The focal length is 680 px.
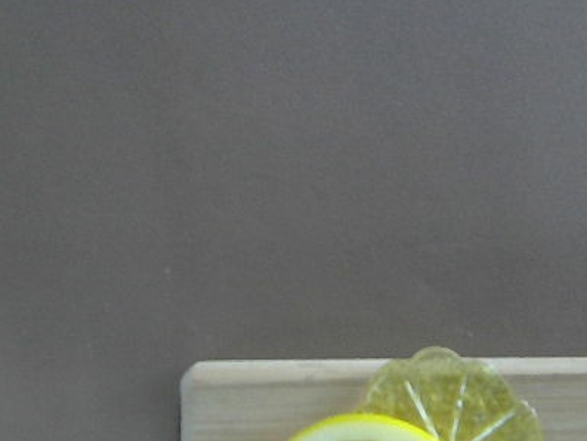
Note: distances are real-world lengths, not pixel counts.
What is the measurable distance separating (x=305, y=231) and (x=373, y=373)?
0.044m

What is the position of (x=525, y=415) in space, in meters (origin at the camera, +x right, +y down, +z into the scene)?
(0.057, 0.048, 0.169)

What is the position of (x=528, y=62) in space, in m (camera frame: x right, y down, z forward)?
(0.067, -0.045, 0.194)

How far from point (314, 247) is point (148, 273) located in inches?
1.83

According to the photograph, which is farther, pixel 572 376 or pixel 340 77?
pixel 340 77

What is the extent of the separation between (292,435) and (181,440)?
2.9 cm

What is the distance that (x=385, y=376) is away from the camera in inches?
6.62

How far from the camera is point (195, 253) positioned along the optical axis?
19.1 centimetres

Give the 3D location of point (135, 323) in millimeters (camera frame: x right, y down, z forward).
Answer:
(-44, 28, 191)

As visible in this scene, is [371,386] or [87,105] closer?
[371,386]

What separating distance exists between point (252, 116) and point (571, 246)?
0.097 metres

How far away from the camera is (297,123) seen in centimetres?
19.3

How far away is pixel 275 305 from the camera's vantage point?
19.0 centimetres

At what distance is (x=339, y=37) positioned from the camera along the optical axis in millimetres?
194

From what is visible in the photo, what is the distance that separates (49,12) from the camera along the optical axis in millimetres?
195

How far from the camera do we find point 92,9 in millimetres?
195

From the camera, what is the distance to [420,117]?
193mm

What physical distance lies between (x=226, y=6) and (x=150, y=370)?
0.105m

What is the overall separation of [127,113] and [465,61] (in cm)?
9.7

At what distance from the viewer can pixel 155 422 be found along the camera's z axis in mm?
189
